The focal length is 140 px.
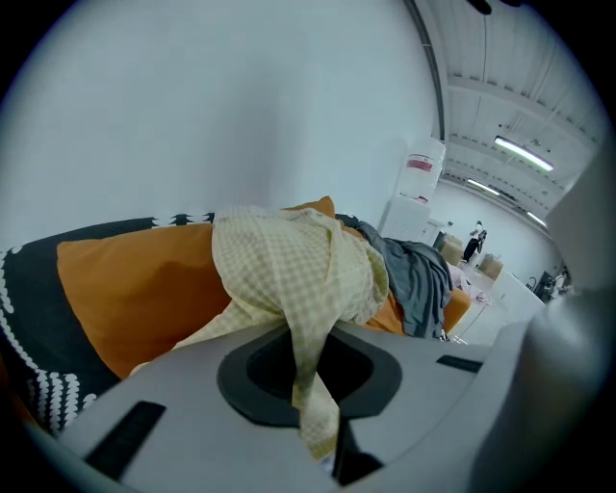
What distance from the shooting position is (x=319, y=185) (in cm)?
46.4

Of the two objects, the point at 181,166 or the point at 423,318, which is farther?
the point at 423,318

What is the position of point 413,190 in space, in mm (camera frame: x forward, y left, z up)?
(850, -784, 405)

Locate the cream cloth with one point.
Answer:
(295, 266)

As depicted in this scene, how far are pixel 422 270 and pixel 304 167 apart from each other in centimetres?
49.1

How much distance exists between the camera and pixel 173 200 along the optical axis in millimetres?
221

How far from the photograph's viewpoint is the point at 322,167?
1.438 ft

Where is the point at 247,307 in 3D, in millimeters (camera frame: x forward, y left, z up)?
(98, 41, -45)

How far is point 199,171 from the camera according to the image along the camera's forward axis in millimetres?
233

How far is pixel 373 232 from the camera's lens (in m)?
0.504

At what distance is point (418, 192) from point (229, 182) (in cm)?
114.4

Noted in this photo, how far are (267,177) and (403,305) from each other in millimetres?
518

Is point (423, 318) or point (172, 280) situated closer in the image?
point (172, 280)

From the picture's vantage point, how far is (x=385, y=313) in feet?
1.230

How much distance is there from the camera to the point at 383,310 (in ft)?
1.235

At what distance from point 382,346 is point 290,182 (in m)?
0.409

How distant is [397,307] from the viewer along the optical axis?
1.217 feet

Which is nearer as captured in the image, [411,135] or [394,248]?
[394,248]
